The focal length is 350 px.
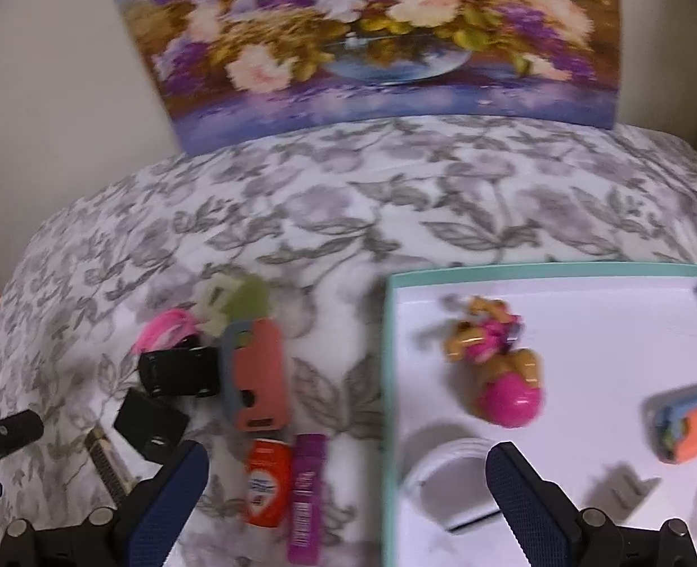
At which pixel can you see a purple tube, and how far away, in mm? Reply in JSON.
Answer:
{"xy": [307, 499], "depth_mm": 166}

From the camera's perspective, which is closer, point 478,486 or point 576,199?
point 478,486

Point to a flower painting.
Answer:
(366, 31)

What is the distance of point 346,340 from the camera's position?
23.3cm

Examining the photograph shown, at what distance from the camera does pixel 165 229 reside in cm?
36.6

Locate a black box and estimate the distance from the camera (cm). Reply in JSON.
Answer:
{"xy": [150, 425], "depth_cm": 19.2}

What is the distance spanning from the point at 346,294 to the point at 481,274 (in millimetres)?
97

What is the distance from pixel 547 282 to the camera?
0.692 ft

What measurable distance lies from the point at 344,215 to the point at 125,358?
241 mm

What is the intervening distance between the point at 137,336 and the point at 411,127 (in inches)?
14.40

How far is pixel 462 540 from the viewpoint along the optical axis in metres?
0.142

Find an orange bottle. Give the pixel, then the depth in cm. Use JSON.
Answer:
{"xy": [268, 482], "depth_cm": 17.0}

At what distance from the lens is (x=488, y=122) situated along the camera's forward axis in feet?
1.176

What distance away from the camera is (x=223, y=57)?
348 millimetres

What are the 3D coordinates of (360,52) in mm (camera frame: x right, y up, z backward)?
(14, 272, -338)

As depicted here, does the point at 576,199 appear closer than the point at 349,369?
No

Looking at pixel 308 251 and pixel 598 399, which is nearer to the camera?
pixel 598 399

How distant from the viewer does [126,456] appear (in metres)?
0.211

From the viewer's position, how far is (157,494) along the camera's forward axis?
0.065 m

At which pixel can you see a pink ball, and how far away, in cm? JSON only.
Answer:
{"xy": [499, 375], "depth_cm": 16.0}

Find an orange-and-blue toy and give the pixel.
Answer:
(690,431)

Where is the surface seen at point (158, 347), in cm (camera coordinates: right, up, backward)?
(-16.6, -5.0, -26.6)

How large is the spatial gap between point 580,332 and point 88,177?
0.781 m
